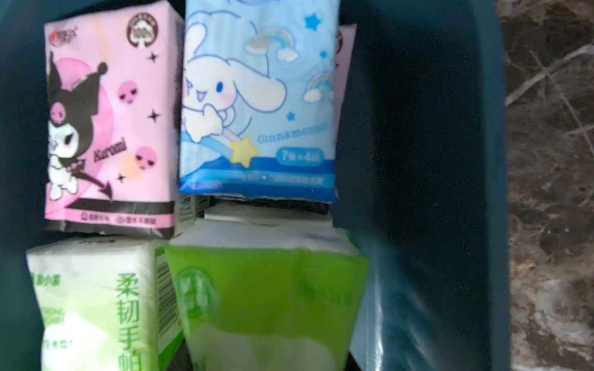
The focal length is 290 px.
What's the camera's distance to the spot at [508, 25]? 148 mm
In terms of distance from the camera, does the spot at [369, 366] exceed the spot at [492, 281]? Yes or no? Yes
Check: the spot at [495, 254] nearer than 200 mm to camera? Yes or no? Yes
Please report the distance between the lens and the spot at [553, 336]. 157 mm
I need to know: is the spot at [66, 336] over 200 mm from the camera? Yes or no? No
